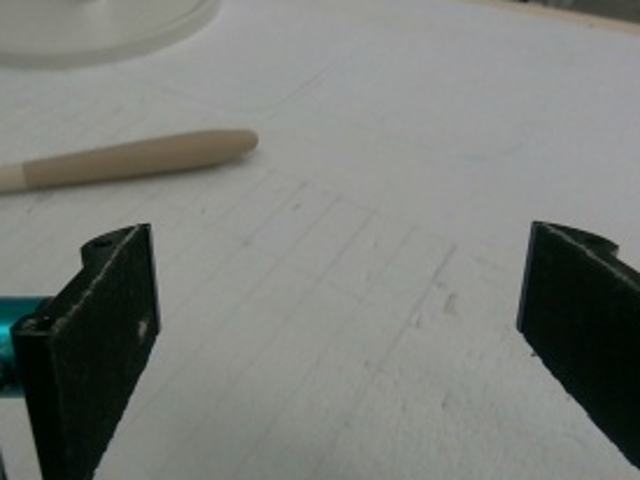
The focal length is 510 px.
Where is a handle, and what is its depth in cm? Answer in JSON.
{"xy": [164, 154], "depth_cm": 25.4}
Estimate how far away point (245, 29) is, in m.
0.387
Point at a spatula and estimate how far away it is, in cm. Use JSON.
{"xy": [201, 147], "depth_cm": 25.5}
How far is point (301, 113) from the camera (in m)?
0.298
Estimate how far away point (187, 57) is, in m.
0.357
